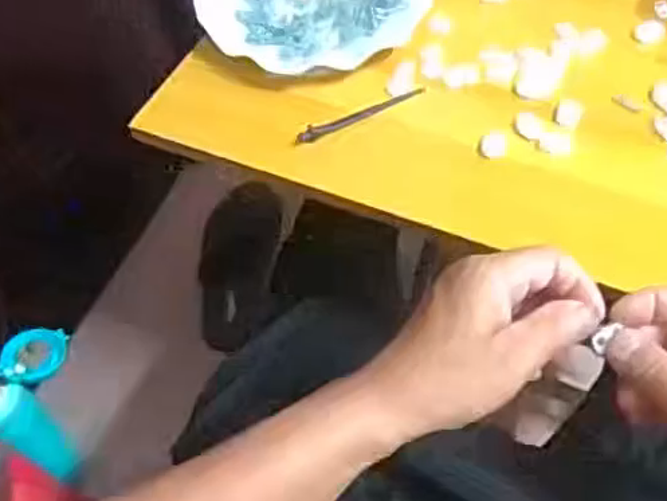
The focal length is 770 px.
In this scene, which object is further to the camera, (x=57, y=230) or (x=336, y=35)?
(x=57, y=230)

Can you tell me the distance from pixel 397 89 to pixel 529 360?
266 mm

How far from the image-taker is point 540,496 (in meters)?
0.44

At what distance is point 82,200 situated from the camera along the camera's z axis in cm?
93.2

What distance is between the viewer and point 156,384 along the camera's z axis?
1.04 metres

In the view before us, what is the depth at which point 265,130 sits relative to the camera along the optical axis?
550 mm

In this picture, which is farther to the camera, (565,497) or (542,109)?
(542,109)

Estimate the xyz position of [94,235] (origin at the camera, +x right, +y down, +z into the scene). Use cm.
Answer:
(-29.2, -1.9, 97.1)

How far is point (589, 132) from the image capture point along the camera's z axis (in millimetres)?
533

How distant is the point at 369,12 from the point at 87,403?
2.186ft

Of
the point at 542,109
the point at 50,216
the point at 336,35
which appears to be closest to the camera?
the point at 542,109

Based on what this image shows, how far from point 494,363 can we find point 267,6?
38.3 centimetres

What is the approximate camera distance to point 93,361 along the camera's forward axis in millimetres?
1024

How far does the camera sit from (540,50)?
580 mm

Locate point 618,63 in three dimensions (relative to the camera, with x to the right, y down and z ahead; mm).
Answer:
(215, -140, 565)

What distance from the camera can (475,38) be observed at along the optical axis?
1.965 ft

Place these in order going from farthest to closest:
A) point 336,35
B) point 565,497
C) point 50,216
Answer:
point 50,216
point 336,35
point 565,497

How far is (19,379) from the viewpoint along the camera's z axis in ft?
2.60

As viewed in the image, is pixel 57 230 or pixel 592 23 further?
pixel 57 230

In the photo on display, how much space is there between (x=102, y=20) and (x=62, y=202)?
20.9 cm

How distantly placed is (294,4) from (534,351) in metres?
0.38

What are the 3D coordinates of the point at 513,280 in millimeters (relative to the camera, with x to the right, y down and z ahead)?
(91, 15, 382)

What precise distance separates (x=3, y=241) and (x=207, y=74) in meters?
0.39
